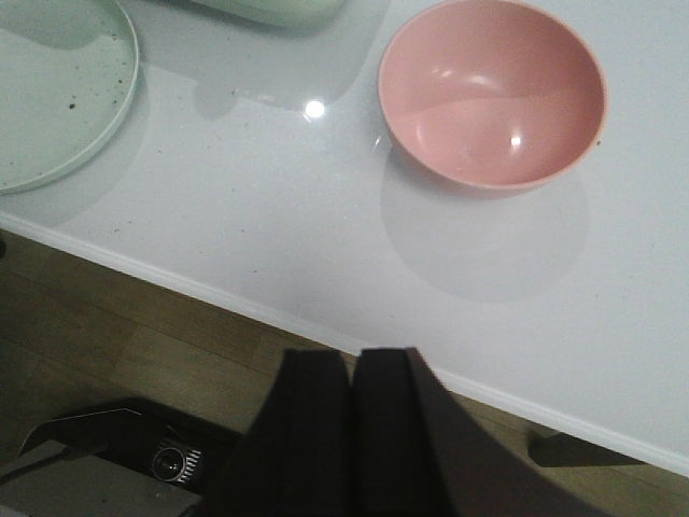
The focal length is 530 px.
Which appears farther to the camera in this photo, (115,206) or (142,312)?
(142,312)

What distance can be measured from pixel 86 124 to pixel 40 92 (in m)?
0.045

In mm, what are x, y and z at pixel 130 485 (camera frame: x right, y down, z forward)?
(-316, 358, 802)

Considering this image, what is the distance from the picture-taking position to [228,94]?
0.381m

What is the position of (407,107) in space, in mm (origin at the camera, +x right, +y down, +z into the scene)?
(43, -91, 348)

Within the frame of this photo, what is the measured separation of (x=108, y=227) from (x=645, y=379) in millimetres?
345

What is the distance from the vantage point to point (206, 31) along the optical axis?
39.7 centimetres

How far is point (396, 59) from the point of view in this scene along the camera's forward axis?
0.325m

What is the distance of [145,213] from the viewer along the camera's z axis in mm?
350

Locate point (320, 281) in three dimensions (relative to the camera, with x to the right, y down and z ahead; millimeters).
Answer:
(-13, 23, 336)

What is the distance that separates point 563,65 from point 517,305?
156 mm

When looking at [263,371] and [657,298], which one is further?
[263,371]

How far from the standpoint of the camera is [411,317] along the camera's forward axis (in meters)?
0.329

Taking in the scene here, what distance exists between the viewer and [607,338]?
0.325m

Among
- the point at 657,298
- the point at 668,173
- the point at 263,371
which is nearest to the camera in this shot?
the point at 657,298

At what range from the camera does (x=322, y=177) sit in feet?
1.185

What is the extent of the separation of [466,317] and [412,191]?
0.299 ft

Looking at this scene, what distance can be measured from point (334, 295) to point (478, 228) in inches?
4.13

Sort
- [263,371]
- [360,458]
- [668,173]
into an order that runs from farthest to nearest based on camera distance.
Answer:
[263,371] > [668,173] > [360,458]

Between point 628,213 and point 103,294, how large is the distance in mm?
1071

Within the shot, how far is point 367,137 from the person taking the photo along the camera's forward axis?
372 millimetres

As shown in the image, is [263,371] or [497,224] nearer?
[497,224]

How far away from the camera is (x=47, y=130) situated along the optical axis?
36.3cm
